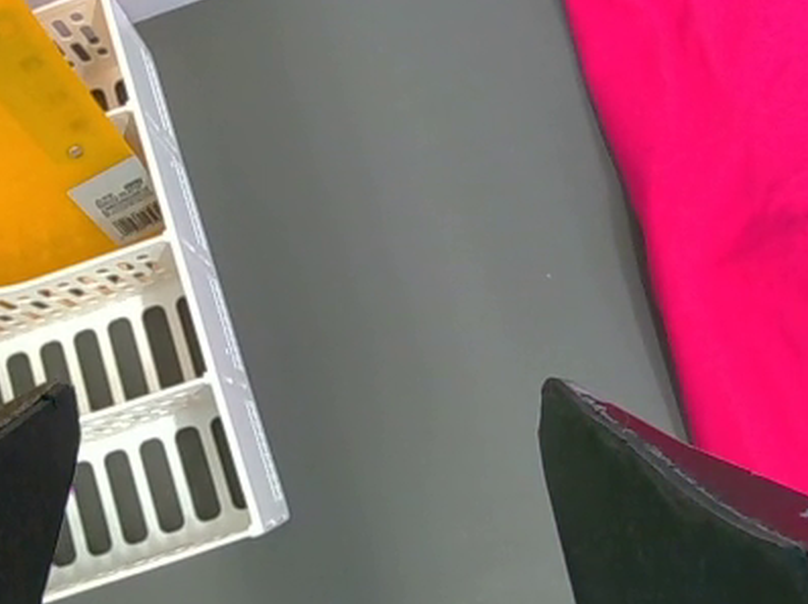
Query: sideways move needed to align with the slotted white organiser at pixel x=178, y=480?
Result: For the slotted white organiser at pixel x=178, y=480: 7.7cm to the left.
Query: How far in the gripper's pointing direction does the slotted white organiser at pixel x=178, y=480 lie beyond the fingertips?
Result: Approximately 14.6cm.
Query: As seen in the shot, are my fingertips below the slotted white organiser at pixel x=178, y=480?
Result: No.
